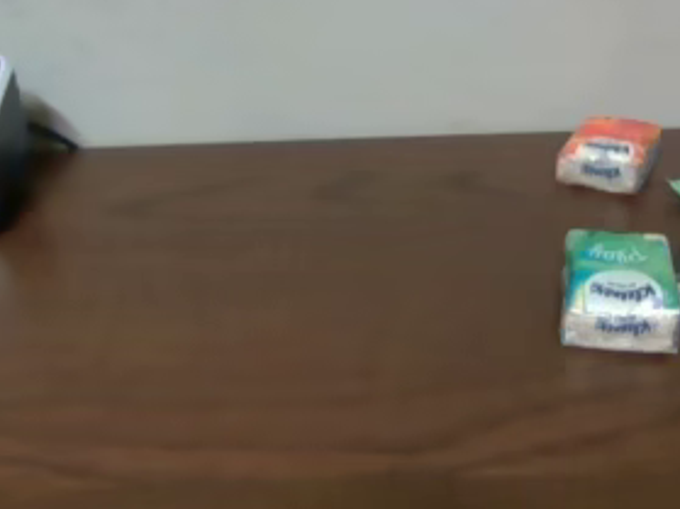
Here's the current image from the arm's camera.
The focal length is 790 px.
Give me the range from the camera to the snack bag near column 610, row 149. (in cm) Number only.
51.8
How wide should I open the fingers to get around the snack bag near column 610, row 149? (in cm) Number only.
5.4
